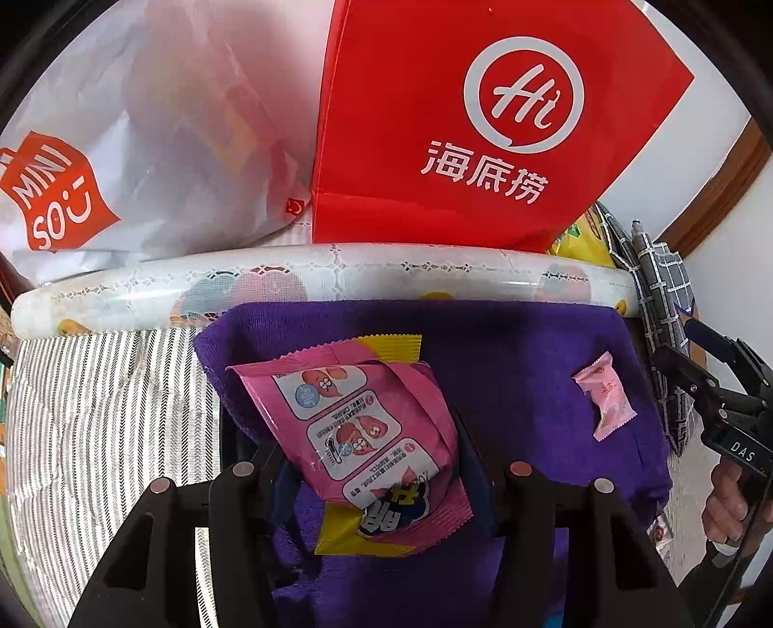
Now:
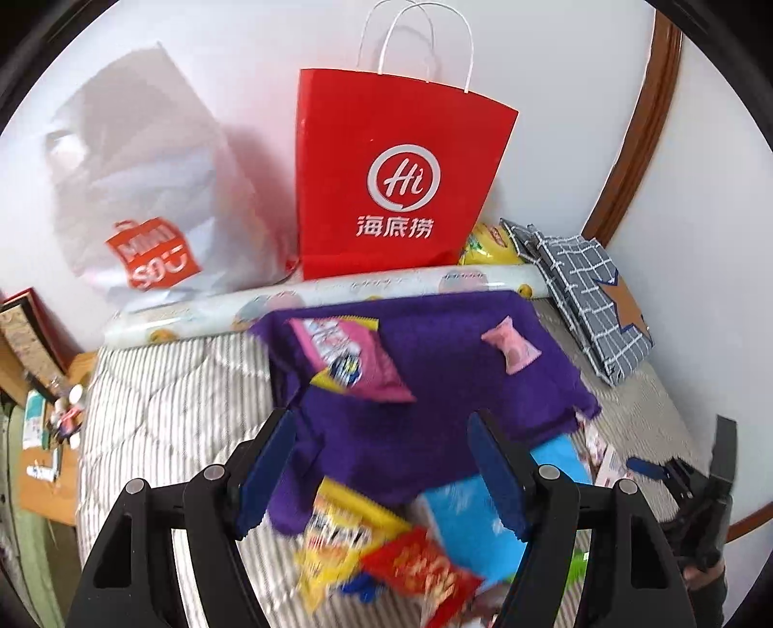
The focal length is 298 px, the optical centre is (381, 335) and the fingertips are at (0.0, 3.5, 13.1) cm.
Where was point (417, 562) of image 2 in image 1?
out of view
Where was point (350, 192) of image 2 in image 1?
[426, 94]
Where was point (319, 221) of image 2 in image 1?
[356, 132]
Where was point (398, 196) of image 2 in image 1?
[510, 123]
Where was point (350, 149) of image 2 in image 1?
[443, 20]
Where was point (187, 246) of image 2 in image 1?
[90, 177]
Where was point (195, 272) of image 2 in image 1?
[110, 223]
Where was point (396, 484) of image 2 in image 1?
out of view
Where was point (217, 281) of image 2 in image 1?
[150, 238]
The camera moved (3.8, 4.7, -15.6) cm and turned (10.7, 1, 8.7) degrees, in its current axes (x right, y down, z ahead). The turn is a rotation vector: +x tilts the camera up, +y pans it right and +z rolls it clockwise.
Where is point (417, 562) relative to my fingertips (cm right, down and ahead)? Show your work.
Same point in image 1: out of view, so can't triangulate
Depth by eye ≈ 14.1 cm
Right of the camera ≈ 2.2 cm
Down from the camera ≈ 13.7 cm
Offset = (right, down, depth) - fingertips = (2.2, 13.7, 14.1) - (0.0, 3.5, 13.1) = (2.2, 10.2, 1.0) cm
Between the fingers? no
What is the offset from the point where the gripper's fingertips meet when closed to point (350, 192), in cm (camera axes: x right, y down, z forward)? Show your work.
Same point in image 1: (426, 94)
Lens distortion: too large to triangulate
Depth by eye ≈ 29.7 cm
Right of the camera ≈ -3.4 cm
Down from the camera ≈ -15.7 cm
Offset = (right, down, depth) - fingertips = (-3.4, -15.7, 29.7) - (0.0, 3.5, 13.1) = (-3.4, -19.2, 16.6) cm
Between the fingers? no
